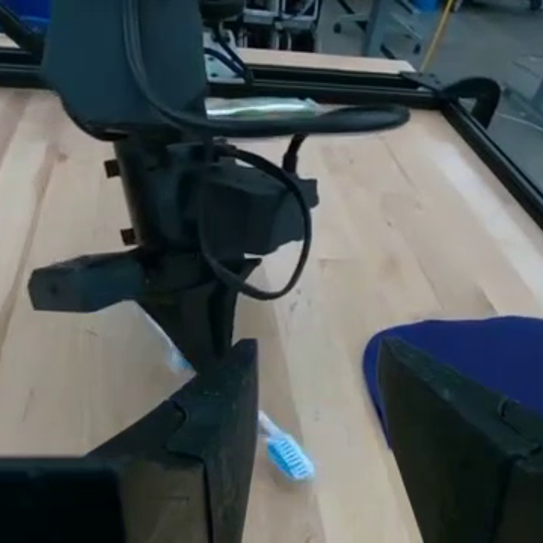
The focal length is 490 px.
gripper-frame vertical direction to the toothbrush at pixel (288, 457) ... down
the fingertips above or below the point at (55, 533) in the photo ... above
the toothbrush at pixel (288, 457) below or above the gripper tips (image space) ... below
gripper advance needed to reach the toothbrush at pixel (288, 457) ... 0.130 m
